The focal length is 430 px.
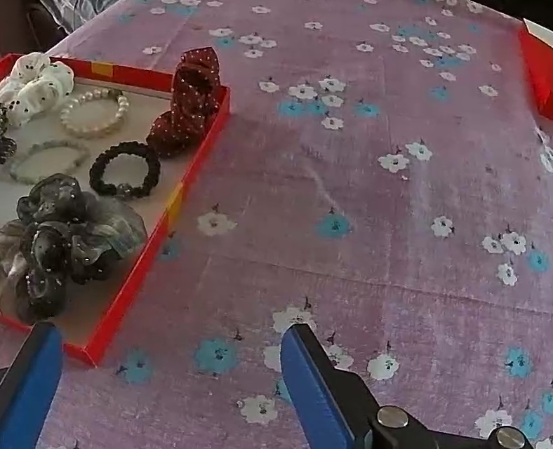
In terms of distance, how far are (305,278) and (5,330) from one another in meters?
0.208

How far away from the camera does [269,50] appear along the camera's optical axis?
0.474m

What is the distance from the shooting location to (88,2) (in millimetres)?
1336

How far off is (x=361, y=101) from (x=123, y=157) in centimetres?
24.3

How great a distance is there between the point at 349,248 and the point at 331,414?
235 millimetres

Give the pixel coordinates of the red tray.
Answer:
(170, 182)

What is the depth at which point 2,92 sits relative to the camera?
335mm

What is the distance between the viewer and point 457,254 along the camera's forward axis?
1.047 feet

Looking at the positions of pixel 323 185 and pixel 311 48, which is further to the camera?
pixel 311 48

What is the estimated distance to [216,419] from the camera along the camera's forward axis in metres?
0.231

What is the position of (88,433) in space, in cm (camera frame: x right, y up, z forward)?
(-10.2, -12.4, 21.2)

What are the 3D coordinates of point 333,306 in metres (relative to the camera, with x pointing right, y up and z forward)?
(0.039, -0.054, 0.284)

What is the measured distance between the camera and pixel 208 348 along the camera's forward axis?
25.7 centimetres

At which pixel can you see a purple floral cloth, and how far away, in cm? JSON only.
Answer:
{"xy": [389, 224], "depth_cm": 33.0}

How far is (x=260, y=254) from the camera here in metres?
0.303

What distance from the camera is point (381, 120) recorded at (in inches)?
16.10

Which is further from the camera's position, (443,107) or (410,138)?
(443,107)

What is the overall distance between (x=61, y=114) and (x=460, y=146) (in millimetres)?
388

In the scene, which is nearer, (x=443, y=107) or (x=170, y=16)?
(x=443, y=107)
